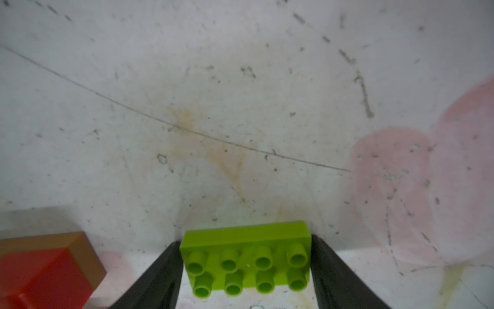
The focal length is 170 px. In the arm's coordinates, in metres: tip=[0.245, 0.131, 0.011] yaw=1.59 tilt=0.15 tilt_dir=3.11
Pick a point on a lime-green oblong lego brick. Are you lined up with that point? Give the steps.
Lime-green oblong lego brick: pixel (246, 265)
Spot straight below the gripper: (245, 249)
Gap right in the picture ≈ 0.000 m
Gap up in the picture ≈ -0.002 m
Picture right, in the arm's axes = (cos(yaw), sin(yaw)) = (cos(1.59), sin(1.59)) = (-0.019, 1.000)
Picture up, in the arm's axes = (-sin(yaw), cos(yaw)) = (-1.000, -0.019)
Move = gap right × picture right + gap up × picture up = 0.000 × (-0.019, 1.000) + (-0.002) × (-1.000, -0.019) = (0.002, 0.000) m
Goal = tip + move = (0.245, 0.131) + (0.002, 0.000) = (0.247, 0.131) m
Length of the move = √(0.002² + 0.000²) = 0.002 m
Lined up (within 0.02 m)? 0.002 < 0.02, so yes
